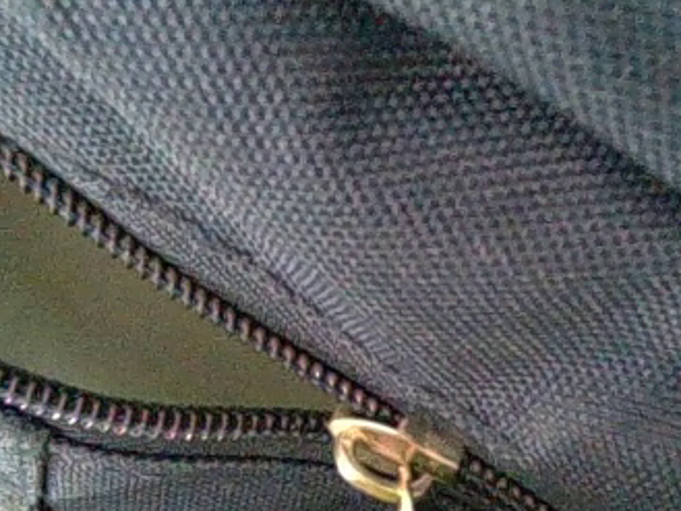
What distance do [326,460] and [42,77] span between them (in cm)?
5.1

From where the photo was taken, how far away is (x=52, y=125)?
3.20 inches

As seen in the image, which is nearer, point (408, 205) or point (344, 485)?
point (408, 205)

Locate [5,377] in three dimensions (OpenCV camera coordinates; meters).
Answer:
(-0.039, 0.014, 0.097)

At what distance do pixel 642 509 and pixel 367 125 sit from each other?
0.160 ft

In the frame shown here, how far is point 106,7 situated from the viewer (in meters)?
0.066

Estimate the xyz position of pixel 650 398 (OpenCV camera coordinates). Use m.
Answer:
(0.028, 0.013, 0.072)

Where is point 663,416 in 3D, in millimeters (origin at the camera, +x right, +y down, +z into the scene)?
(30, 15, 72)

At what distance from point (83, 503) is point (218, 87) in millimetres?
67

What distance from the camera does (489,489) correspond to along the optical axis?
8.6 centimetres

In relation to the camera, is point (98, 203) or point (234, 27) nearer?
point (234, 27)

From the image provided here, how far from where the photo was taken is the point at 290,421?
0.092m

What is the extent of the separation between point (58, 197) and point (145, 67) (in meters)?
0.024

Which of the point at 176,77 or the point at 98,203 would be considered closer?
the point at 176,77

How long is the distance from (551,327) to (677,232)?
0.014 metres

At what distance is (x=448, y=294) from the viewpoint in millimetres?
72

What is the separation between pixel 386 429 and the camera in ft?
0.282

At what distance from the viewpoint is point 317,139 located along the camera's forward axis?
0.219 ft

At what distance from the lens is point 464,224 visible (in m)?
0.067

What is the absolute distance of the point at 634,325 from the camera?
0.226 ft
